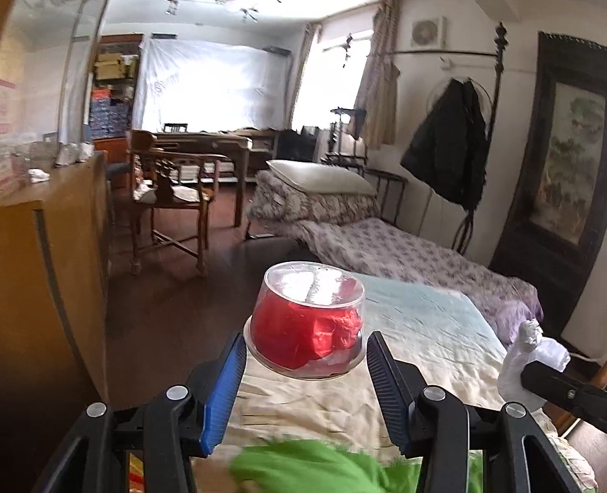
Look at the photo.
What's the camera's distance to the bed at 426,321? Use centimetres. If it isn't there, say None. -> 51.0
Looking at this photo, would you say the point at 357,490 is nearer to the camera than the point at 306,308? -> nope
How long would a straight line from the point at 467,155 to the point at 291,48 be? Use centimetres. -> 312.9
